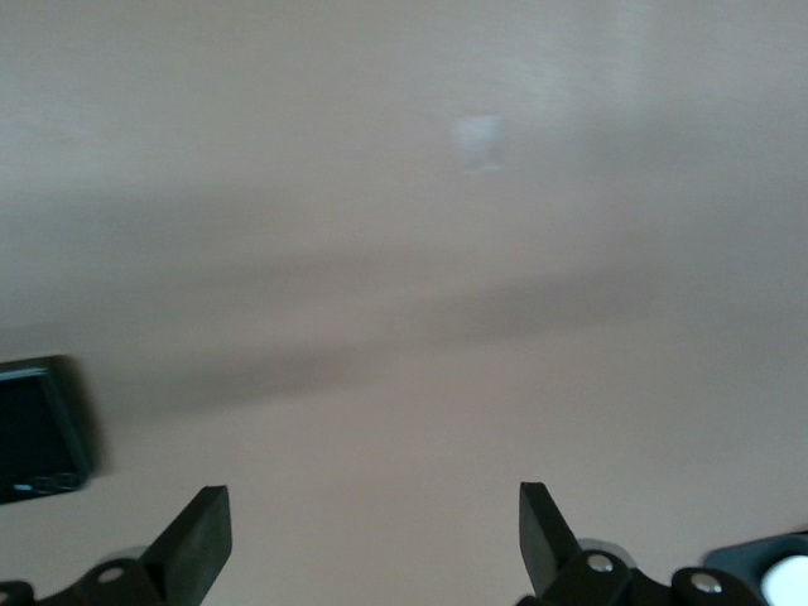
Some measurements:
How much left-right adjustment before the fingers are lined up with the black phone at pixel column 41, row 428 in m? Round it.
Left: 0.20 m

Depth estimate for the black phone at pixel column 41, row 428, please. I need it in m. Round it.
Approx. 0.28 m

